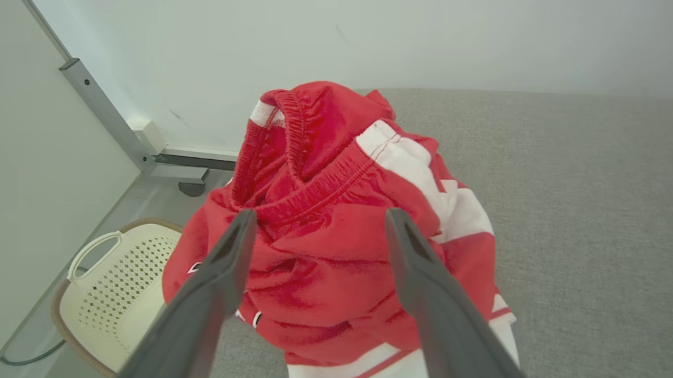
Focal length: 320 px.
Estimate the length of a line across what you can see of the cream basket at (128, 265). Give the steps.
Real size ≈ 25.3 cm
Endpoints: (74, 348), (159, 219)
Size in pixels = √((159 − 74)² + (348 − 219)²) = 154 px
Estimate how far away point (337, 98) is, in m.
0.222
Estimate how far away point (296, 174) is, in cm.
19.7
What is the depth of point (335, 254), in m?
0.162
